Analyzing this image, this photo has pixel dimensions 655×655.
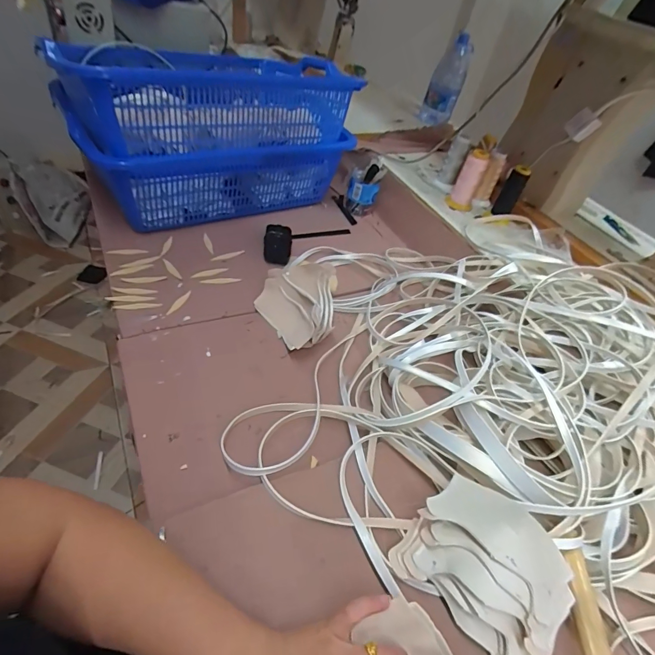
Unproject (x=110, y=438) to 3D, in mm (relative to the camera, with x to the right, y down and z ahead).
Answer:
(-631, 323, 1154)

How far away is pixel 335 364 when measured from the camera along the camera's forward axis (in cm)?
60.8

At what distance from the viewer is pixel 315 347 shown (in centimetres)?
62.7

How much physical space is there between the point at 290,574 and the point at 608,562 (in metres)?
0.342

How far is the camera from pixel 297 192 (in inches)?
35.41

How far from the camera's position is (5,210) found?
1593mm

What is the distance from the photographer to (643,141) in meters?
1.637

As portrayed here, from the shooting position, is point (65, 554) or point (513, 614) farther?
point (513, 614)

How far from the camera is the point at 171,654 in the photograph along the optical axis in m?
0.292

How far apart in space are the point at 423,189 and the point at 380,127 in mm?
504

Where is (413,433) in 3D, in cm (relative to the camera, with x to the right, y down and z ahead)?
(10.5, 13.0, 48.6)

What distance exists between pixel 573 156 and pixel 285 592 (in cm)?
91.7

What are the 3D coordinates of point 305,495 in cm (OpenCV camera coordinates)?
(-2.5, 18.8, 44.5)

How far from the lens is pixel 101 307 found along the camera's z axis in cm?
145.4

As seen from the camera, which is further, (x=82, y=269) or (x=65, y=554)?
(x=82, y=269)

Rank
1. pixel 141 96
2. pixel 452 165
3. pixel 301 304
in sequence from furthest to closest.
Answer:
1. pixel 452 165
2. pixel 141 96
3. pixel 301 304

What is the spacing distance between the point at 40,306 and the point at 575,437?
1644mm

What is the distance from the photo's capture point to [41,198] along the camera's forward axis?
1.615m

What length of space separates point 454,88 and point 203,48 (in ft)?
2.373

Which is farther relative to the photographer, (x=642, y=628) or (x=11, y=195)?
(x=11, y=195)

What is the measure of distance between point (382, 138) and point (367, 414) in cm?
93.8

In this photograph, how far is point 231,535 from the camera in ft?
1.329

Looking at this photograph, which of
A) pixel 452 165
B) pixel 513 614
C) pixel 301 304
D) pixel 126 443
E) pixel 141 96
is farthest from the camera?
pixel 126 443
